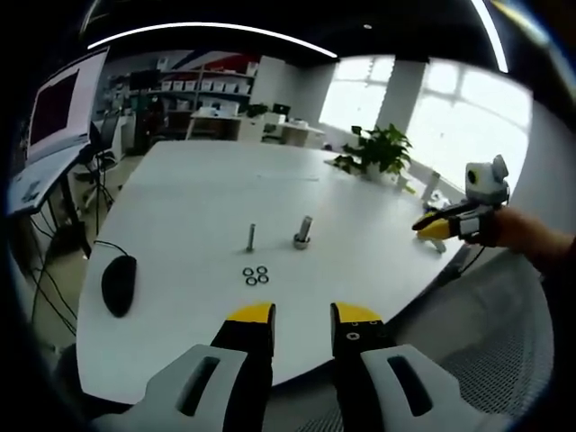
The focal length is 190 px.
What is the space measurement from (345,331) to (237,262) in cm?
28.0

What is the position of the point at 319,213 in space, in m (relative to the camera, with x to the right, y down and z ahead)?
(0.057, -0.016, 0.543)

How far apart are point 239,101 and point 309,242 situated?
18.275 feet

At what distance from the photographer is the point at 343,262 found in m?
0.39

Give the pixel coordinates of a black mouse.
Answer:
(116, 281)

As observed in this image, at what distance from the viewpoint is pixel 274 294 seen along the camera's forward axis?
284mm

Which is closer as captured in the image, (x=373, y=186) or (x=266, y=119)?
(x=373, y=186)

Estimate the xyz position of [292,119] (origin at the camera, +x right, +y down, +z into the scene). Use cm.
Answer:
(-17.0, -215.4, 370.2)

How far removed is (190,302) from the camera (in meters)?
0.22

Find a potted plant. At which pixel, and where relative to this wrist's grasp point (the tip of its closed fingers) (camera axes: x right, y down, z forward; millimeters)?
[378,155], offset (430, -400, 811)

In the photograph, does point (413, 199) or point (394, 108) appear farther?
point (394, 108)

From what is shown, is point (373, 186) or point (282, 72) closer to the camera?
point (373, 186)

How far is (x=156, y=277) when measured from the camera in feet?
0.76

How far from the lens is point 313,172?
0.88 meters

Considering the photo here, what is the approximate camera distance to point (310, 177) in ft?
2.61

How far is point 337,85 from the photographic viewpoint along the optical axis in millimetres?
3497

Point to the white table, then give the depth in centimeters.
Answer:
(198, 207), 42.2 centimeters

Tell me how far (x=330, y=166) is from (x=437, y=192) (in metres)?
1.07

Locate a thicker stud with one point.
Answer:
(303, 229)

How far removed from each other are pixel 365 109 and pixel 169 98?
5011 millimetres

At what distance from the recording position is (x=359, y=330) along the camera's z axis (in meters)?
0.07

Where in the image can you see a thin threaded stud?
(251, 237)
